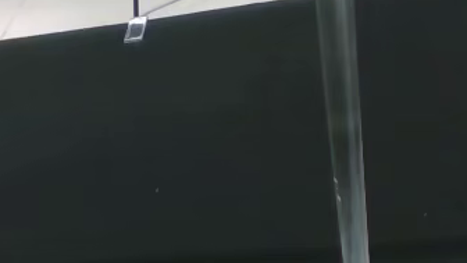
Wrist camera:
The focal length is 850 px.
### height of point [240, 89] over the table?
about 0.0 inches

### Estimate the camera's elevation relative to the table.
about 14.5 inches

